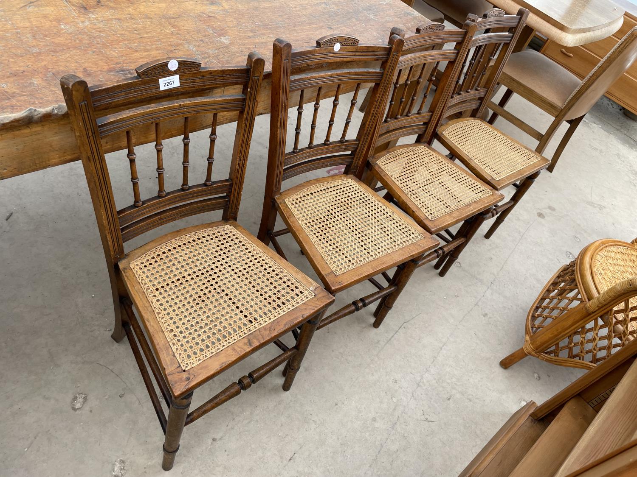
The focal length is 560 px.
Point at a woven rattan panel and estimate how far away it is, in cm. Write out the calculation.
Position in the image: (213, 290)
Opposite edges: (145, 291), (310, 290)
Size in the image = sqrt((310 - 145)^2 + (291 - 290)^2) = 165 px
True size ≈ 35.0 cm
Depth = focal length * true size / size in the image = 560 * 35.0 / 165 = 118.8 cm
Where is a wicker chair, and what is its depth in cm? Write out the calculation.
Position in the image: (194, 263)
Opposite edges: (150, 62), (226, 399)
Size in the image = sqrt((226 - 150)^2 + (399 - 62)^2) = 345 px
True size ≈ 71.5 cm
Depth = focal length * true size / size in the image = 560 * 71.5 / 345 = 116.1 cm
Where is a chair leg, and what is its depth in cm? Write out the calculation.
Position in the image: (301, 350)
Opposite edges: (283, 390), (323, 311)
Size in the image = sqrt((323 - 283)^2 + (390 - 311)^2) = 89 px
True size ≈ 21.2 cm
Depth = focal length * true size / size in the image = 560 * 21.2 / 89 = 133.4 cm
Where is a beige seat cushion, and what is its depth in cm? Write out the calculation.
Position in the image: (539, 78)
Opposite edges: (505, 65), (573, 91)
Size in the image = sqrt((573 - 505)^2 + (91 - 65)^2) = 73 px
True size ≈ 29.6 cm
Depth = focal length * true size / size in the image = 560 * 29.6 / 73 = 227.1 cm
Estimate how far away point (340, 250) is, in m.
1.357
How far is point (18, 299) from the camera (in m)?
1.483
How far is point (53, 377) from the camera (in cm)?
137.2
